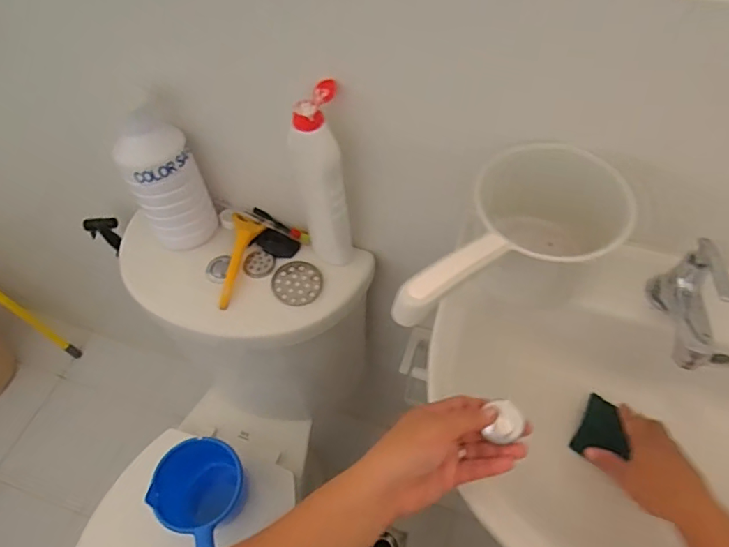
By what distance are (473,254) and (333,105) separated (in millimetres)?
305

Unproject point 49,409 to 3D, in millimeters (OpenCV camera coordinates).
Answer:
(-935, 402, 1465)

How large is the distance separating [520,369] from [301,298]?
304mm

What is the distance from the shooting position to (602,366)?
586 mm

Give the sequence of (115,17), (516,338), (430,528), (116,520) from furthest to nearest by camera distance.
(430,528) → (115,17) → (116,520) → (516,338)

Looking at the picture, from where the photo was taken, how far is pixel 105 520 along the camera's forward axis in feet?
2.842

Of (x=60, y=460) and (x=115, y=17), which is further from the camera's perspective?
(x=60, y=460)

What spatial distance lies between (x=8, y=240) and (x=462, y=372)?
125.6 centimetres

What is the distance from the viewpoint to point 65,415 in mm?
1473

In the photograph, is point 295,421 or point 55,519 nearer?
point 295,421

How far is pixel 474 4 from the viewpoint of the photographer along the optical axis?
643 mm

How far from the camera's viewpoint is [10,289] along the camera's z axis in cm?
136.6

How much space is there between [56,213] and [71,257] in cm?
15.9

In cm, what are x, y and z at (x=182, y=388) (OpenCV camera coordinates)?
(-56.7, 35.7, 153.8)

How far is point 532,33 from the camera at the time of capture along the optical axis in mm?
641

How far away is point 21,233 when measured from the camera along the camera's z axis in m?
1.263

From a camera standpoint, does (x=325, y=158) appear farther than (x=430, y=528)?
No

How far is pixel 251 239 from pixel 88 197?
862 millimetres

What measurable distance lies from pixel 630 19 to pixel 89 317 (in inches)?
61.59

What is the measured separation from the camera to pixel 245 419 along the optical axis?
3.199 ft

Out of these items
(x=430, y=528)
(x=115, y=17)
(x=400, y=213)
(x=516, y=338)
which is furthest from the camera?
(x=430, y=528)

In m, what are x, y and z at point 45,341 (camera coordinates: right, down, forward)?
(-0.982, 0.209, 1.521)

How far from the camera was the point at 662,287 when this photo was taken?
52.8 cm
